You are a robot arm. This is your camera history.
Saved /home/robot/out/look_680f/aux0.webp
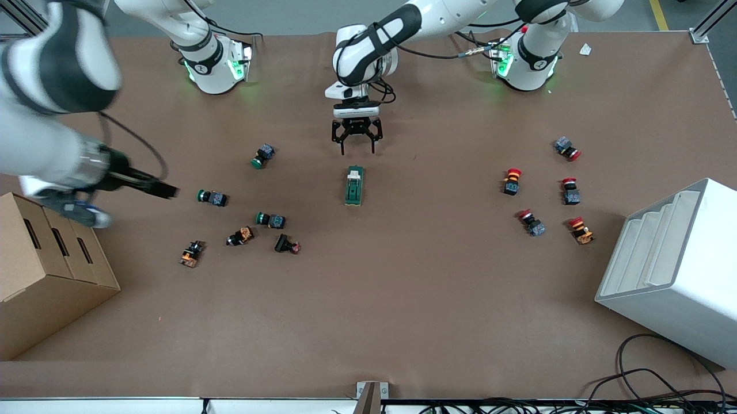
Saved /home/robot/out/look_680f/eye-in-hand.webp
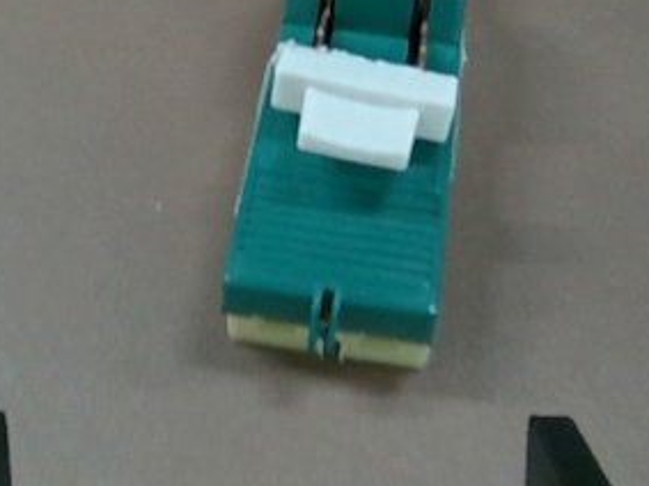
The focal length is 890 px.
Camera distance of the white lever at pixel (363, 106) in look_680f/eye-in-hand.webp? 178 mm
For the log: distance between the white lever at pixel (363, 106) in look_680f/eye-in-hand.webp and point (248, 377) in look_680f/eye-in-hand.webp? 64 mm
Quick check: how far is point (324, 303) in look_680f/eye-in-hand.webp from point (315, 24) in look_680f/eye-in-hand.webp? 67 mm
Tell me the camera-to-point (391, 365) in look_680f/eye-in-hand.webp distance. 200 mm
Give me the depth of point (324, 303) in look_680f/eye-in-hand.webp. 181 mm
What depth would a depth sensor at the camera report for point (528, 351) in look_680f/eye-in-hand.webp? 203 mm
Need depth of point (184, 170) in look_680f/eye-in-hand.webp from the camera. 223 mm
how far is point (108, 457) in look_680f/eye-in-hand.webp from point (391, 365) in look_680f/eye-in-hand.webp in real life 62 mm
